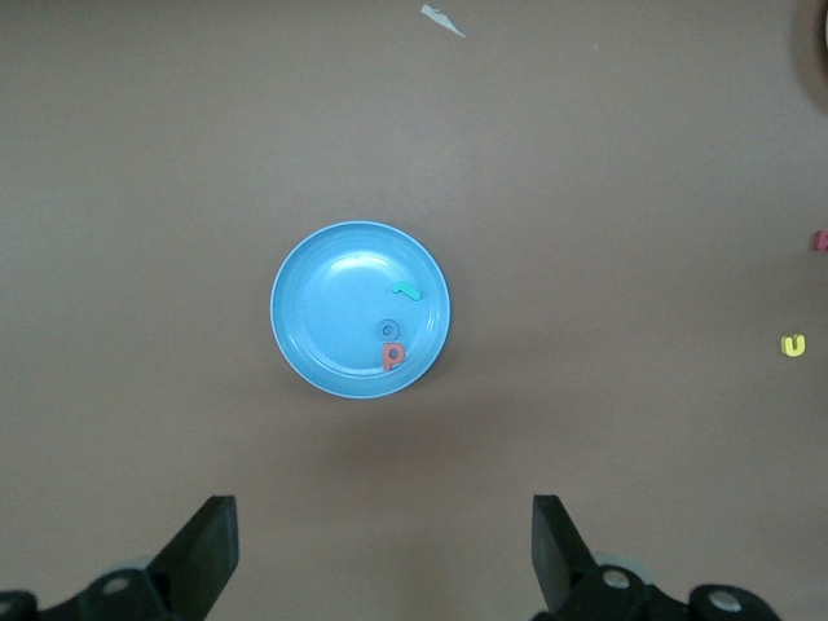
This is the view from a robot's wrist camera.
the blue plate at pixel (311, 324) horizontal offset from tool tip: left by 4.4in
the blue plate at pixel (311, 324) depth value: 22.5in
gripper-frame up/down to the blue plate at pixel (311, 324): up by 0.7in
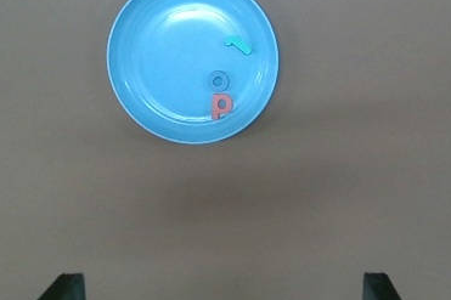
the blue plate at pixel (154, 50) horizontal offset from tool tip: left by 4.3in
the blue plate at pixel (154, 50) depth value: 22.0in
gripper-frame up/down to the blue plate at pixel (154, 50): up by 3.6in
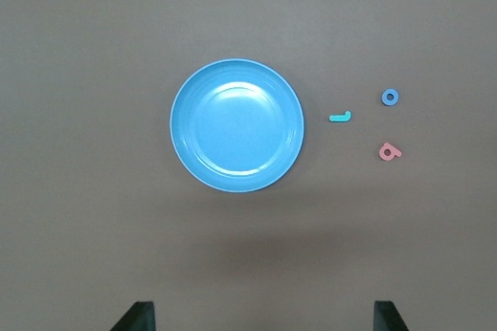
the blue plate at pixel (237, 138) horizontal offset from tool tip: left by 2.7in
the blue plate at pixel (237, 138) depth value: 22.4in
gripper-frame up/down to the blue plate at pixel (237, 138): up by 2.9in
